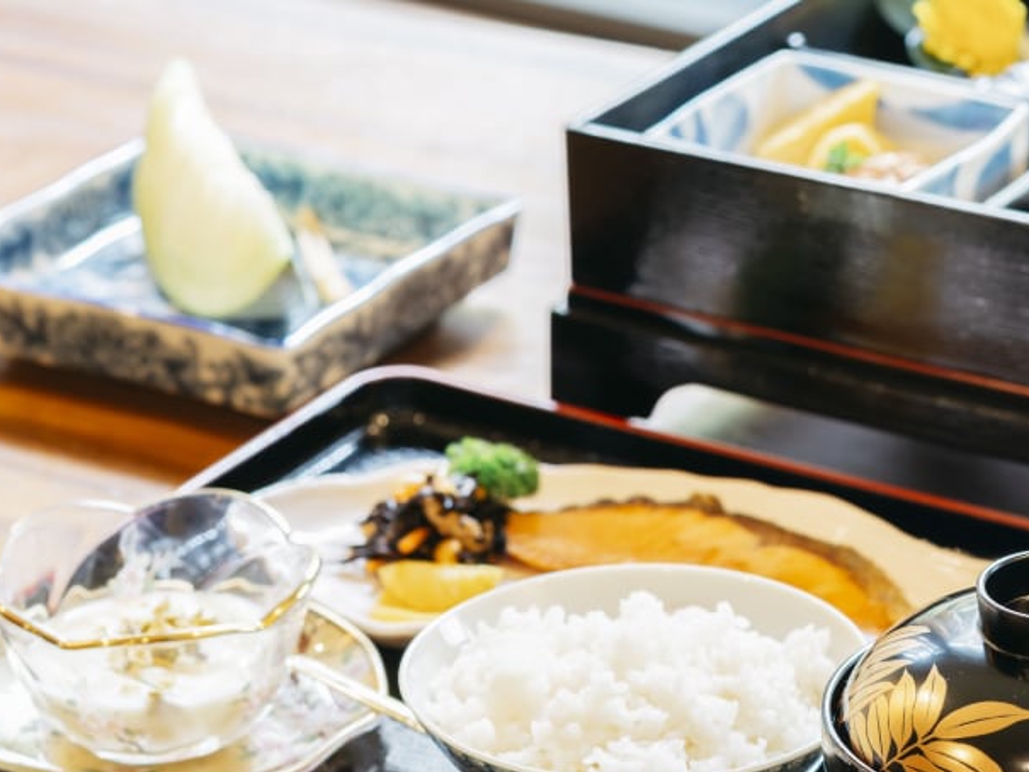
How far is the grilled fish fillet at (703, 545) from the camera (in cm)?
131.1
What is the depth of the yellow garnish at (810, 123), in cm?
149.0
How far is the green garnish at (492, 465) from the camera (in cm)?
133.6
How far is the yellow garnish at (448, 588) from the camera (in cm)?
128.6
